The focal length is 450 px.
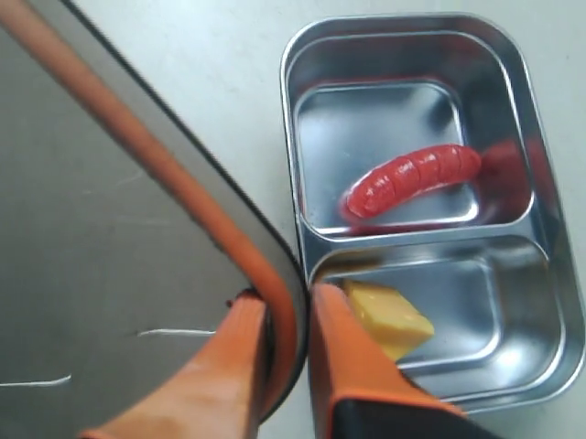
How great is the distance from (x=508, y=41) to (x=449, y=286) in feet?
0.510

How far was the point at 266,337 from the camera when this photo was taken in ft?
0.344

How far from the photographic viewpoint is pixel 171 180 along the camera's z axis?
0.297 ft

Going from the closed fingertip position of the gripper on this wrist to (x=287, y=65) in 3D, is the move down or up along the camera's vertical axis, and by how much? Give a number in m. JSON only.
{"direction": "up", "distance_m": 0.108}

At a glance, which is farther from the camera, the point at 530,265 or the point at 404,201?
the point at 404,201

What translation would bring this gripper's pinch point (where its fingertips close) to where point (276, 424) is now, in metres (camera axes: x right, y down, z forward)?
(-0.009, 0.101, 0.148)

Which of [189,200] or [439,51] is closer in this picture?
[189,200]

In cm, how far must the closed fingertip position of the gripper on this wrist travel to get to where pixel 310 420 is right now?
18.1

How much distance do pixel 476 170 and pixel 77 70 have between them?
26.8cm

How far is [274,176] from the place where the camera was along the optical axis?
0.987ft

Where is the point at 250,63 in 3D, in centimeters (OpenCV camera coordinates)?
(-2.9, -9.6, 31.6)

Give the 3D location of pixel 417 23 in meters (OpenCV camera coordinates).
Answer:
(0.075, -0.105, 0.270)

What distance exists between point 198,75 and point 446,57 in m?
0.166

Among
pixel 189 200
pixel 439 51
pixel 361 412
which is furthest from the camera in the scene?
pixel 439 51

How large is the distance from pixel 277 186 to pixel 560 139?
0.211m

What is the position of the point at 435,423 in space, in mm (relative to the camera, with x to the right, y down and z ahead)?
(20, 31, 63)

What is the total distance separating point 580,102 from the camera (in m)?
0.342

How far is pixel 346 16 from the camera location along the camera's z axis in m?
0.260

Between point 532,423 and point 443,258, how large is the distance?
0.382 feet

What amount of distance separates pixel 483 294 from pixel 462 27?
0.170 m

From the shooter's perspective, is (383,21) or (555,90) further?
(555,90)

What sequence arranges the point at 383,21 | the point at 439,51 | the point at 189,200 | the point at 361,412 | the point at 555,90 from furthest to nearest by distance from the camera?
the point at 555,90 → the point at 439,51 → the point at 383,21 → the point at 189,200 → the point at 361,412

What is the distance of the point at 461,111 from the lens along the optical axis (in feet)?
1.056

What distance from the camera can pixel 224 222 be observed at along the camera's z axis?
94 mm

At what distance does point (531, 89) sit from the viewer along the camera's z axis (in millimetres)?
265

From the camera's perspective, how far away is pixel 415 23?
270 mm

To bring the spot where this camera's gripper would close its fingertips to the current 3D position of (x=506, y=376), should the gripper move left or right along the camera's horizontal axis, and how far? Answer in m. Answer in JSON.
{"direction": "right", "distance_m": 0.122}
